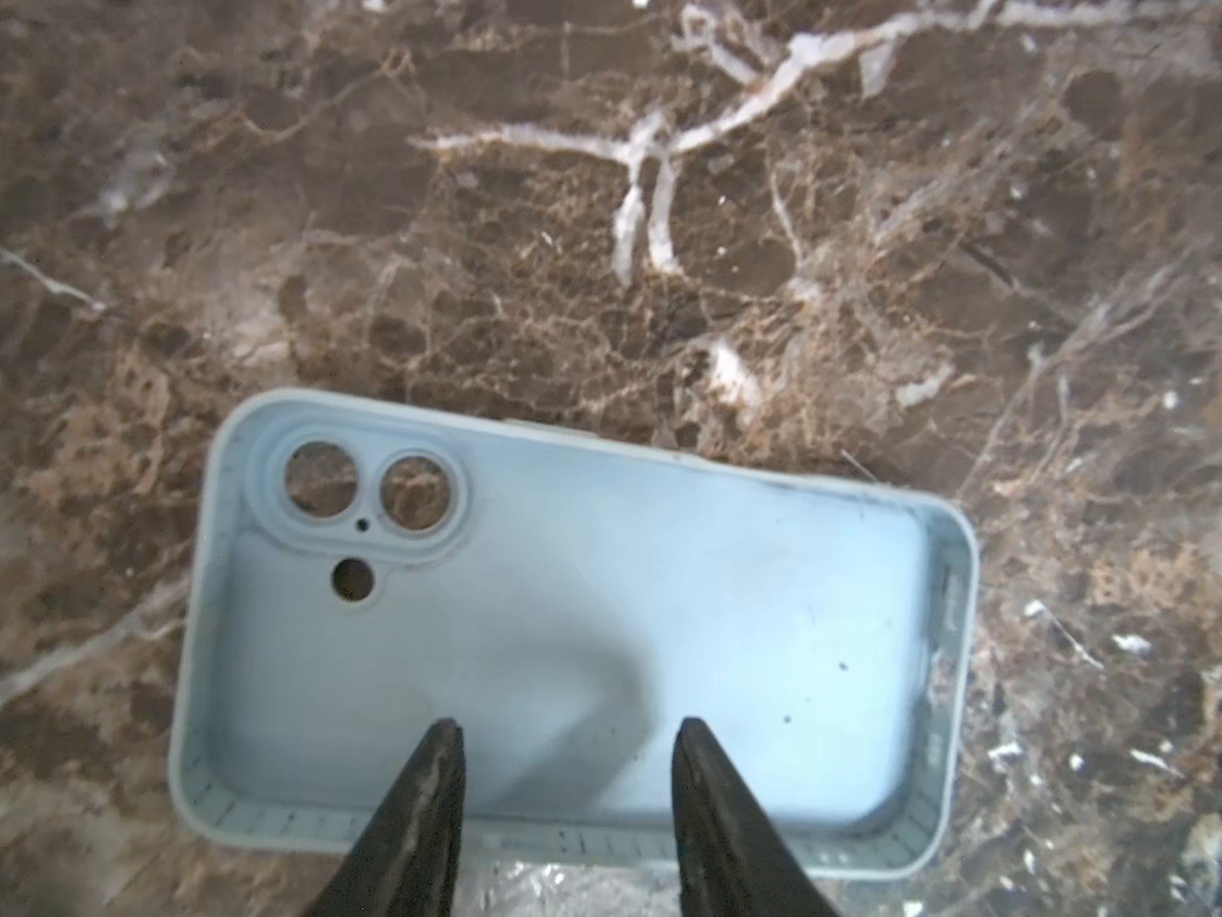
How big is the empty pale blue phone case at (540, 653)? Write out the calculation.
True size ≈ 16.1 cm
Opposite edges: (188, 607), (962, 709)
Apparent size = √((962 − 188)² + (709 − 607)²) = 781 px
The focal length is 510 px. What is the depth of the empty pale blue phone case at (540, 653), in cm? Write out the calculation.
Distance = focal length × true size / apparent size = 510 × 16.1 / 781 = 10.5 cm
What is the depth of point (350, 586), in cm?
9.9
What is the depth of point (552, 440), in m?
0.104
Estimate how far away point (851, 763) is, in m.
0.112
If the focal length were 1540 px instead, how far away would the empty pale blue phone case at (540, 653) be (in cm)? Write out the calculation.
Distance = focal length × true size / apparent size = 1540 × 16.1 / 781 = 31.7 cm
